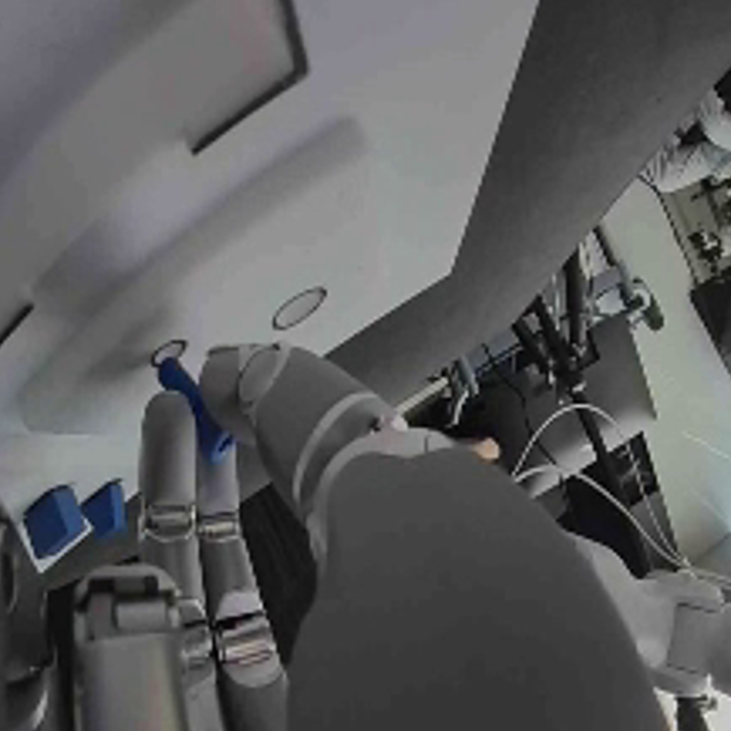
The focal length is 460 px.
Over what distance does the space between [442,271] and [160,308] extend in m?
0.181

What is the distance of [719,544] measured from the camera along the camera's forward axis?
2.525m

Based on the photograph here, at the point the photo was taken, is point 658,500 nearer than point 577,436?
No

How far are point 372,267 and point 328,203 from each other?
68 millimetres

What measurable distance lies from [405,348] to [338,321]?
20.2cm

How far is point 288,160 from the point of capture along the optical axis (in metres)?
0.105

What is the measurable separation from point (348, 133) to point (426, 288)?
6.56 inches

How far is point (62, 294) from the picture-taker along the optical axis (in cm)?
9.0

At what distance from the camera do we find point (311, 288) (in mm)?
161

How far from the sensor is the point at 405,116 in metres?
0.118

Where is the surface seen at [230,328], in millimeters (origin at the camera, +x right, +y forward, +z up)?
(-44, 146, 11)

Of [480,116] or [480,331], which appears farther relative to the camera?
[480,331]

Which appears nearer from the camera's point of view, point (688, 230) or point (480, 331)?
point (480, 331)

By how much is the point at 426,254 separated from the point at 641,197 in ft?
10.032

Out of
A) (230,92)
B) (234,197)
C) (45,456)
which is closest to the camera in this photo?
(230,92)

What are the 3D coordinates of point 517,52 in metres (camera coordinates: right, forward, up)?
(0.041, 0.116, 0.070)

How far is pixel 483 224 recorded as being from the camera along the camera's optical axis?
9.63 inches

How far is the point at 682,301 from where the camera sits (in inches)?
102.61

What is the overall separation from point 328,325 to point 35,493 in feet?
0.457

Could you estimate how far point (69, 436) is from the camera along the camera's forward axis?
0.136 metres

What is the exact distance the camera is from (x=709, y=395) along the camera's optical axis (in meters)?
2.562

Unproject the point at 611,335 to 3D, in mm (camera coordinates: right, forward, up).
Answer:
(837, 1465, 121)

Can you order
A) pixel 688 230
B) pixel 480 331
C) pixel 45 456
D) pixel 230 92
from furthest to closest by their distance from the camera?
pixel 688 230 → pixel 480 331 → pixel 45 456 → pixel 230 92
